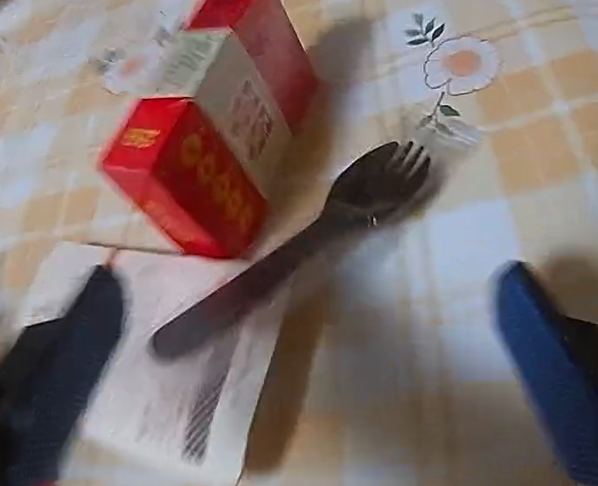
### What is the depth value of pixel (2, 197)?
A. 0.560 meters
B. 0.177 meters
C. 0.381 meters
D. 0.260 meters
D.

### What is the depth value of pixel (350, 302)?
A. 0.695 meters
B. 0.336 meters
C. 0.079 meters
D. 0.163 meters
D.

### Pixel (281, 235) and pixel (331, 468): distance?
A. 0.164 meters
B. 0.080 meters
B.

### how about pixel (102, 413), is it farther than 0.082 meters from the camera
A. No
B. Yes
B.

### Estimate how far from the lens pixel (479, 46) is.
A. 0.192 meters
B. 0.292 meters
A.

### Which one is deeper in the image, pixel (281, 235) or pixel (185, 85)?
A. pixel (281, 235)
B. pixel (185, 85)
A.

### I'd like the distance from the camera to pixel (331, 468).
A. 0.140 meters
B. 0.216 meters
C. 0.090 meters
A.

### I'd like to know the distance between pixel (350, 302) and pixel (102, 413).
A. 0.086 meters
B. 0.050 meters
A.

